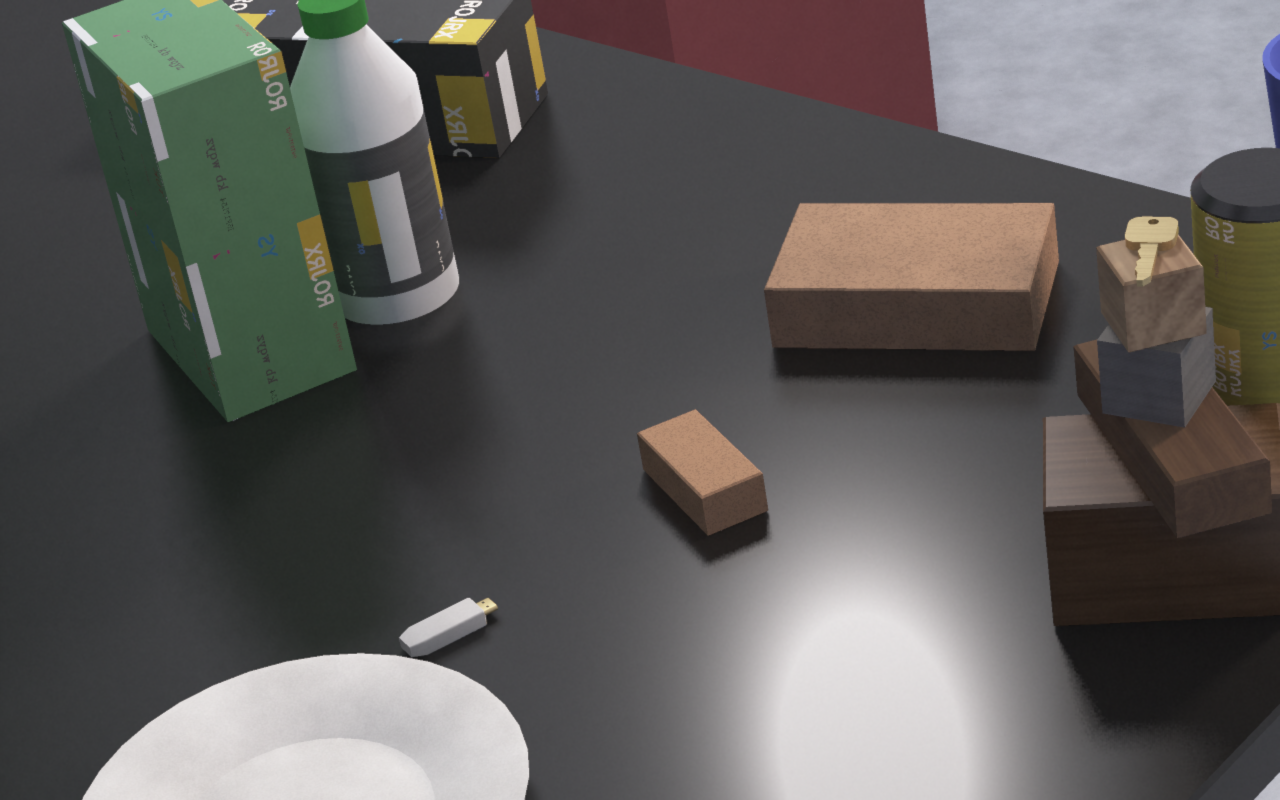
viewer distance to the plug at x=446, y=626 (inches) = 46.2
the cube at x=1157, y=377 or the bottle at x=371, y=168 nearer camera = cube
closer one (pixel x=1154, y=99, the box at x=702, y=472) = box at x=702, y=472
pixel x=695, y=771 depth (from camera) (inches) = 42.9
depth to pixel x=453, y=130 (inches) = 59.7
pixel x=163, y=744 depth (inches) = 44.4
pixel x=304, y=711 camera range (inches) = 44.8
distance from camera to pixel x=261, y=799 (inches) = 43.6
